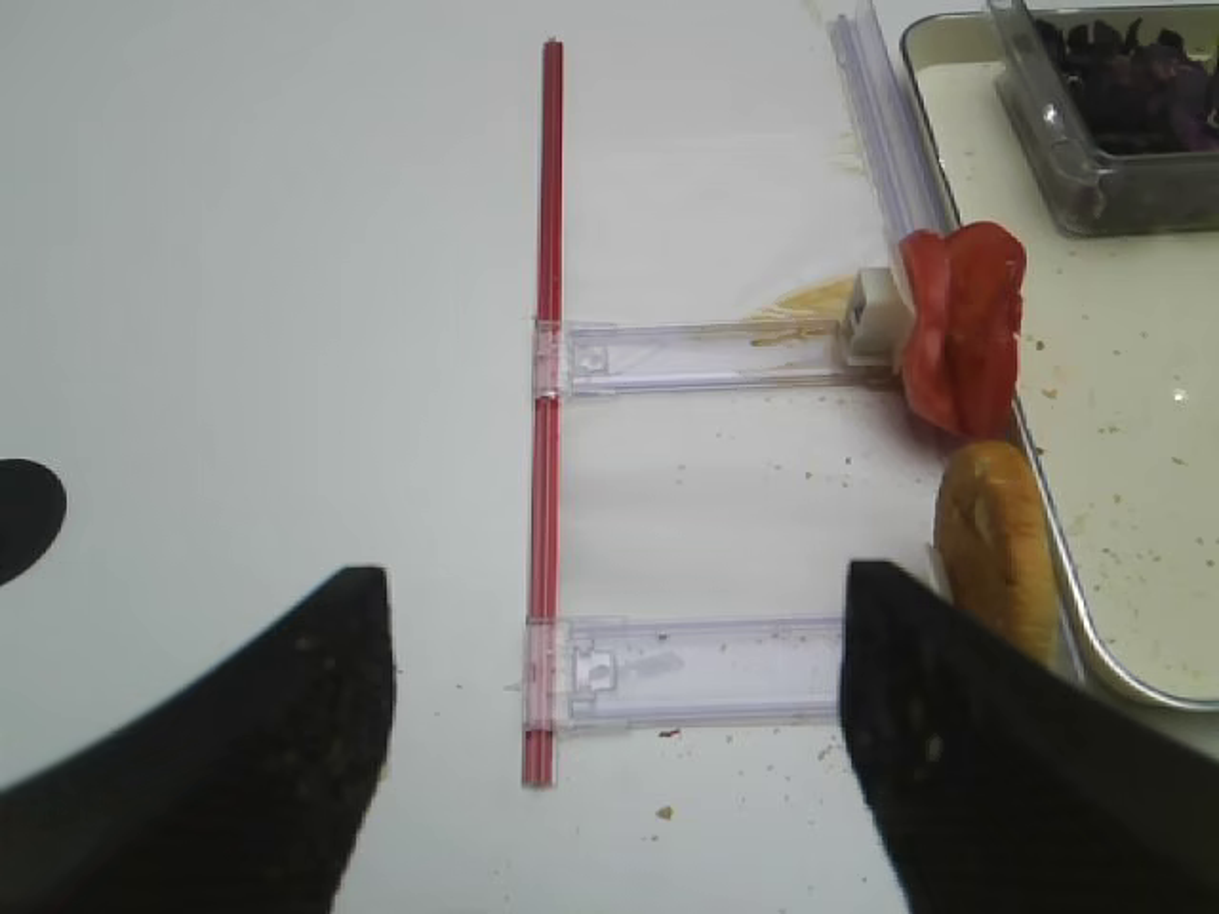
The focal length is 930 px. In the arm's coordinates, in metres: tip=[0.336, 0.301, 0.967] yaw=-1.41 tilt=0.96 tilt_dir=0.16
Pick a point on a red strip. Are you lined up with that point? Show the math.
Red strip: pixel (543, 524)
Going straight down, the gripper lands at: (607, 875)
Error right in the picture ≈ -0.024 m
Error up in the picture ≈ 0.125 m
Picture right, in the arm's axes = (cos(yaw), sin(yaw)) = (cos(-1.41), sin(-1.41)) = (0.160, -0.987)
Picture up, in the arm's axes = (-sin(yaw), cos(yaw)) = (0.987, 0.160)
Move = error right * picture right + error up * picture up = -0.024 * (0.160, -0.987) + 0.125 * (0.987, 0.160) = (0.120, 0.044) m
Goal = tip + move = (0.336, 0.301) + (0.120, 0.044) = (0.456, 0.345) m
Length of the move = sqrt(0.120^2 + 0.044^2) = 0.128 m
Lined up (within 0.02 m)? 0.128 >= 0.02, so no
